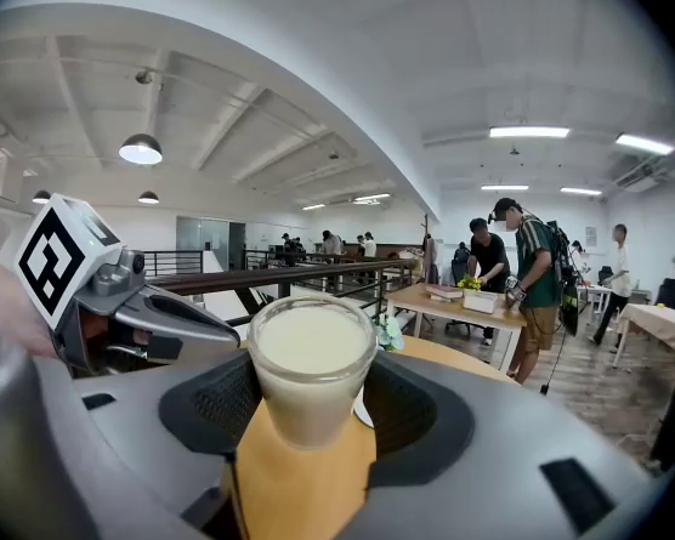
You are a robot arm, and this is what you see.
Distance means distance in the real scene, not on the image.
Measure the straight-line distance from the spot at <276, 424> to the spot at <386, 135>.
8.0 feet
From the camera, how far is the spot at <448, 146>?
10.3 feet
please estimate depth for the spot at <268, 243>
20.7 feet
I want to know how far the spot at <366, 415> is from the spot at <340, 317>.
1.3 feet
Estimate the distance between the camera and the spot at <386, 135>.
5.9 feet
